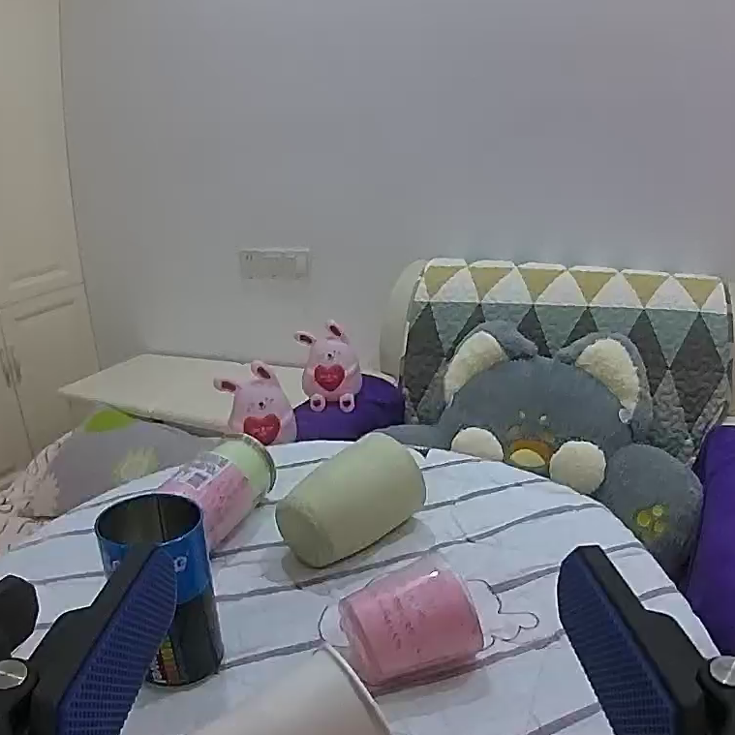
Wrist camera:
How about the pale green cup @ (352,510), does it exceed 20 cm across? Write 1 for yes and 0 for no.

0

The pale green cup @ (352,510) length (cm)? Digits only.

11.6

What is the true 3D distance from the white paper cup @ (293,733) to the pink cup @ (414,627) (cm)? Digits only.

9.6

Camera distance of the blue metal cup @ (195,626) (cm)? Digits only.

31.4

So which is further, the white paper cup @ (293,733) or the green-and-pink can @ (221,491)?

green-and-pink can

